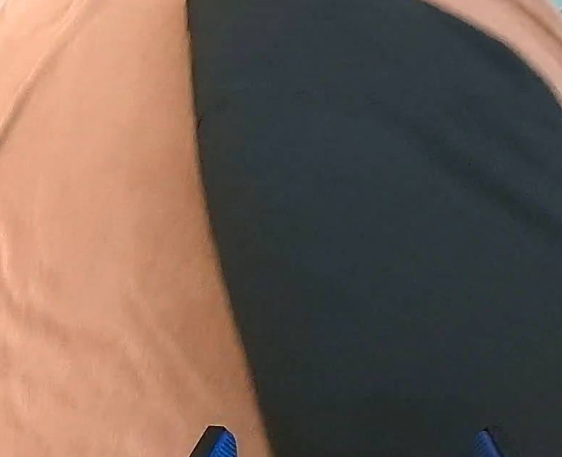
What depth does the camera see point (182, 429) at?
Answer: 15.6 centimeters
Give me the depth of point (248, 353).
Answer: 16.9 centimeters
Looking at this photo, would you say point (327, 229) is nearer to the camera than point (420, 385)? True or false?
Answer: False
